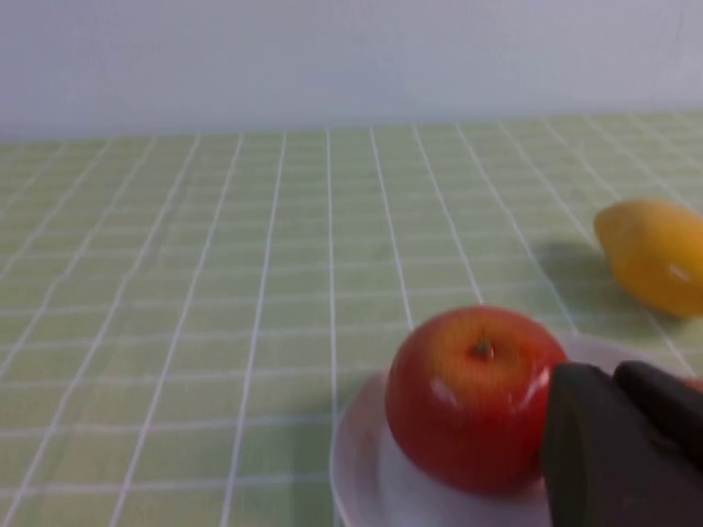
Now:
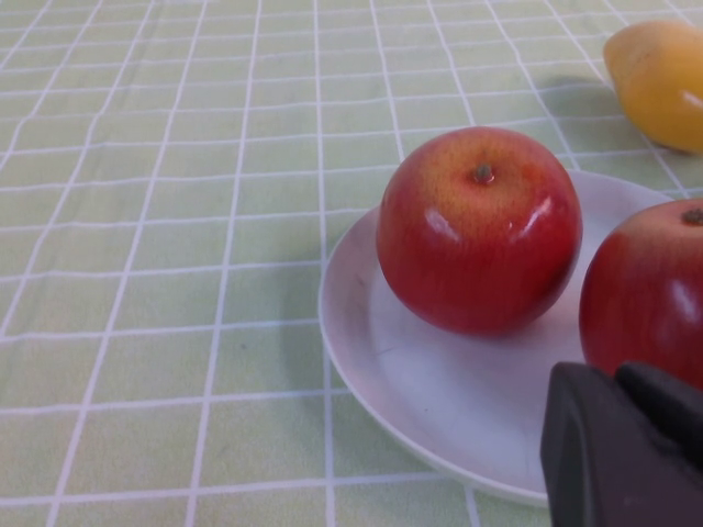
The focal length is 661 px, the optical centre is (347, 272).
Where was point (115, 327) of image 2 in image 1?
[133, 481]
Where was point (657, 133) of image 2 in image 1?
[647, 299]
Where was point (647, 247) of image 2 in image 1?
hidden
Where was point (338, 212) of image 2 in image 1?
[349, 369]
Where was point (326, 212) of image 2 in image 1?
[337, 369]
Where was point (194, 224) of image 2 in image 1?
[212, 380]
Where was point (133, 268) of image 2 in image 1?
[152, 422]
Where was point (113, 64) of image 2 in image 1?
[144, 227]
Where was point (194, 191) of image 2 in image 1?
[214, 347]
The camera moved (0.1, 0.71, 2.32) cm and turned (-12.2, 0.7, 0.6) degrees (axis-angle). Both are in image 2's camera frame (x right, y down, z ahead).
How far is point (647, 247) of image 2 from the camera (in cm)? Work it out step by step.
Same point in image 1: hidden, so can't triangulate
Depth ≈ 21.4 cm
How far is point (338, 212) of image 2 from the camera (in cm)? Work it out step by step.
Same point in image 1: (349, 369)
Lens distortion: small
Corrected for the turn = (349, 369) rotated by (12.2, -0.7, -0.6) degrees = (341, 228)
Parallax in y = 228 - 212 = 16 px
Pixels from centre = 228 - 272 = -44 px
Depth = (focal length · move down - pixels from centre · move ahead) / parallax = (661 · 0.71 - (-44) · 2.32) / 16 = (469.31 - (-102.08)) / 16 = 571.39 / 16 = 35.7 cm
